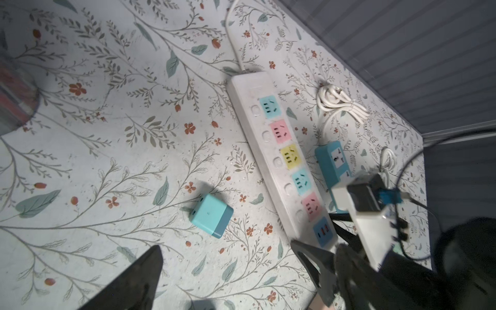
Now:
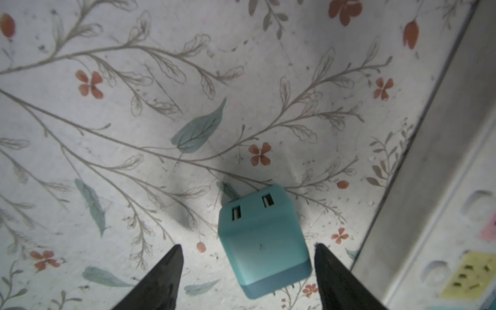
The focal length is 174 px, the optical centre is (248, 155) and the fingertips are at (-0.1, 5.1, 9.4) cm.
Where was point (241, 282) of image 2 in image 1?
[209, 233]
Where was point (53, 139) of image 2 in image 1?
[102, 234]
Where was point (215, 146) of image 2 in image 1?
[171, 195]
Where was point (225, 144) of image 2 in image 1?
[174, 191]
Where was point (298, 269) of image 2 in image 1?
[227, 211]
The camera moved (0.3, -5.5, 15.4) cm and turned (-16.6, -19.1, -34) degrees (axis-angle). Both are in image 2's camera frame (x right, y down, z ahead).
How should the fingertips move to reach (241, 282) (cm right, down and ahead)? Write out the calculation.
In image 1: (209, 233)
Lens distortion: small
Without the rotation = (209, 233) rotated by (16.6, 19.1, 34) degrees = (246, 163)
Parallax in y = 163 - 282 = -119 px
Pixels from centre = 163 - 155 = 8 px
Depth = (focal length · move down - pixels from centre · move ahead) / parallax = (174 · (-5.5) - 8 · 15.4) / (-119) = (-957 - 123.2) / (-119) = -1080.2 / (-119) = 9.1 cm
Right of the camera ≈ -0.3 cm
Down from the camera ≈ 6.2 cm
From the fingertips = (right, down, depth) - fingertips = (-0.3, 6.2, 9.1) - (-0.1, 5.1, 9.4) = (-0.2, 1.1, -0.3) cm
Between the fingers? yes
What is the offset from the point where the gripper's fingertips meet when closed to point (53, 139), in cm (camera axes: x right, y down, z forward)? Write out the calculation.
In image 1: (102, 234)
Lens distortion: small
Without the rotation = (102, 234) rotated by (16.6, 19.1, 34) degrees = (180, 113)
Parallax in x = 180 - 53 = 127 px
Pixels from centre = 180 - 248 = -68 px
Depth = (focal length · move right - pixels from centre · move ahead) / parallax = (174 · 0.3 - (-68) · 15.4) / 127 = (52.2 - (-1047.2)) / 127 = 1099.4 / 127 = 8.7 cm
Right of the camera = (x - centre x) · depth / focal length = (53 - 248) · 8.7 / 174 = -9.7 cm
Down from the camera = (y - centre y) · depth / focal length = (139 - 155) · 8.7 / 174 = -0.8 cm
From the fingertips = (right, down, depth) - fingertips = (-9.7, -0.8, 8.7) - (-0.1, 5.1, 9.4) = (-9.6, -5.9, -0.7) cm
Between the fingers? no
